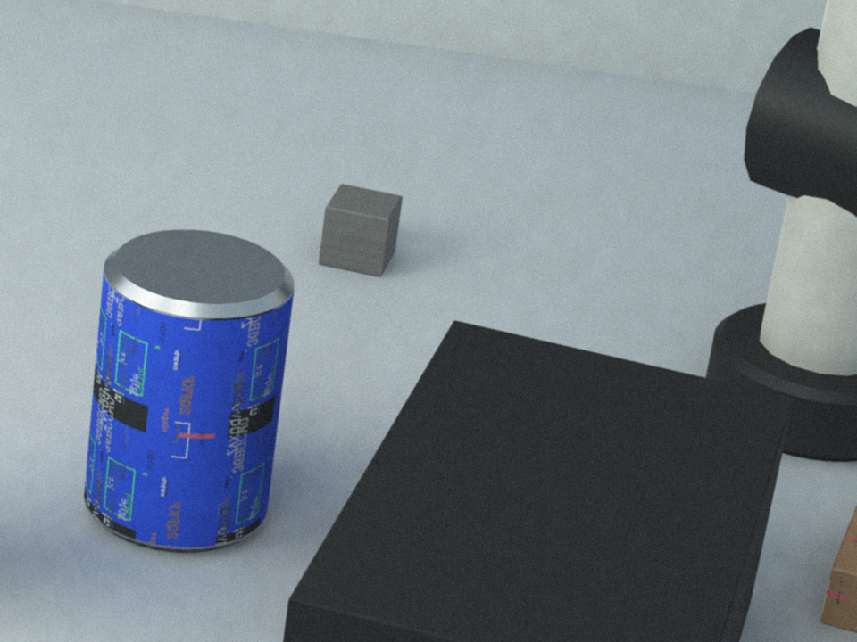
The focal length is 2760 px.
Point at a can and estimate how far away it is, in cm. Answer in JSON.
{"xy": [187, 389], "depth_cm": 105.1}
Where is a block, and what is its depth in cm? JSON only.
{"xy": [360, 230], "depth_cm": 133.0}
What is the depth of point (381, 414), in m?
1.213
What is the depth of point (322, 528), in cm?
111.9
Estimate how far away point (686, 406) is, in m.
1.048
